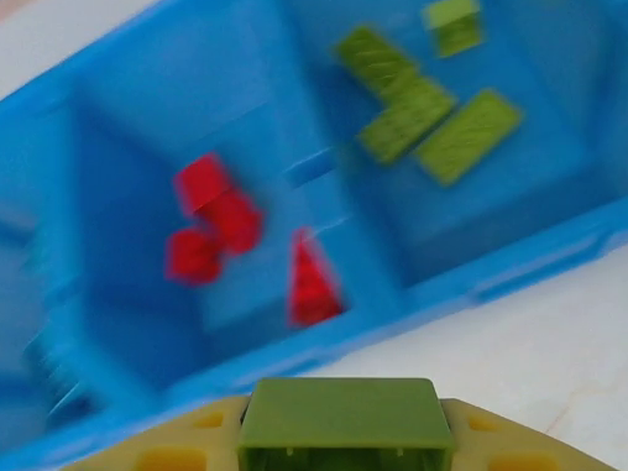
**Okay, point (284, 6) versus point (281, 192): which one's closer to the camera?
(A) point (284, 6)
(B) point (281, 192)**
A

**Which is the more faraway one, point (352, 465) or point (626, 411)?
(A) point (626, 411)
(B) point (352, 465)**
A

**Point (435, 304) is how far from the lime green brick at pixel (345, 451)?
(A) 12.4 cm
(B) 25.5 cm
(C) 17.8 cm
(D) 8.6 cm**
C

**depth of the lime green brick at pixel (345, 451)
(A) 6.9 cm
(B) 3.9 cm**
A

